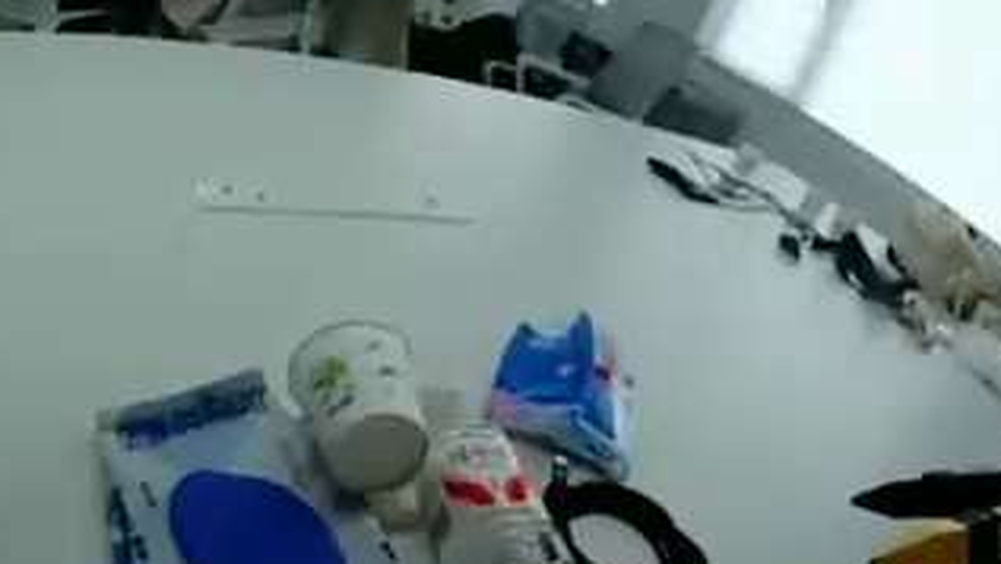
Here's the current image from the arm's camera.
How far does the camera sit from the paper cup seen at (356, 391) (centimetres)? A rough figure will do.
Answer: 33 cm
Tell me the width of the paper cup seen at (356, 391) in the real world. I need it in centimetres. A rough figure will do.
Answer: 6 cm
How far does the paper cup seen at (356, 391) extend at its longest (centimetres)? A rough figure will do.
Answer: 10 cm
